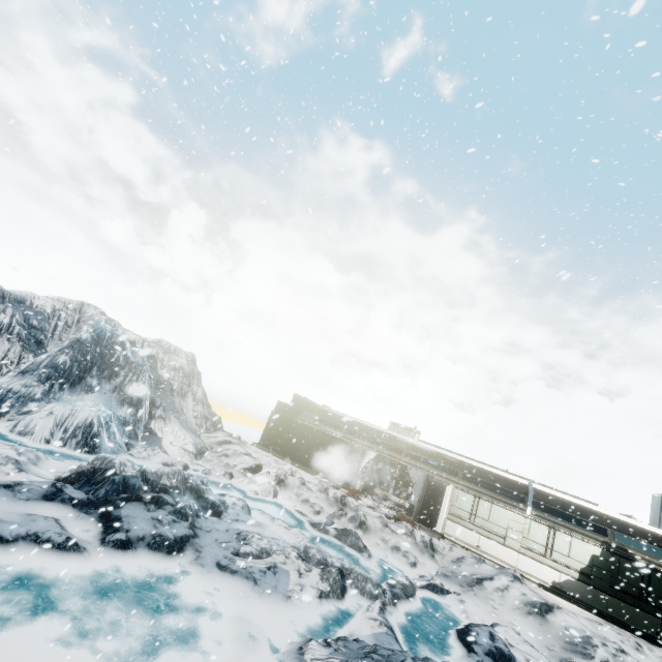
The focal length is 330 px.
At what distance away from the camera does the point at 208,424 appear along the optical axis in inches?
939

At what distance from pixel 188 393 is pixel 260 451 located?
667 cm

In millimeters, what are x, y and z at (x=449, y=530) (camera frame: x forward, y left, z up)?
(18562, -6642, -11167)

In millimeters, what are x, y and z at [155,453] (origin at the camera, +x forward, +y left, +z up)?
(16016, 8483, -5931)

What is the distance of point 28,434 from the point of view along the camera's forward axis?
12266 mm

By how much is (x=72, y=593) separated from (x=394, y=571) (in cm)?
1208

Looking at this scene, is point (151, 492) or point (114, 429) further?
point (114, 429)

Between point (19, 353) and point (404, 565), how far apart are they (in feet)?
70.4

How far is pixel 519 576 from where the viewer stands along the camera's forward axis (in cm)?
1508

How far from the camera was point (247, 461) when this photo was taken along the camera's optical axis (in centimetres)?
1939

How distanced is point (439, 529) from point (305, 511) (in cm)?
816

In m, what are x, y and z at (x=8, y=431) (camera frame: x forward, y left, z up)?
(12.15, 11.83, -3.70)

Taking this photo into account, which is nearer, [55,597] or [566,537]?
[55,597]

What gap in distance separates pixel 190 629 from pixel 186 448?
1278 centimetres

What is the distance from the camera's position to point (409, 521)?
59.9ft

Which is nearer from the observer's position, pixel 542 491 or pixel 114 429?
pixel 114 429

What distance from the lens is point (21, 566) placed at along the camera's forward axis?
257 inches

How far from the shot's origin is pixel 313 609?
28.5 ft

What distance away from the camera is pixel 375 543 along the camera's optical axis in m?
15.4

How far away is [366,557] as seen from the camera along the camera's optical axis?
1375 centimetres

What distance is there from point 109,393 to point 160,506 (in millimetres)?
10647

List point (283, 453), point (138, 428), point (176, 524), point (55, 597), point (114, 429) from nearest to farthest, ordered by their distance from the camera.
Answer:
point (55, 597), point (176, 524), point (114, 429), point (138, 428), point (283, 453)

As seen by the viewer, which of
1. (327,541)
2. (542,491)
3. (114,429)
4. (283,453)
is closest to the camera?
(327,541)
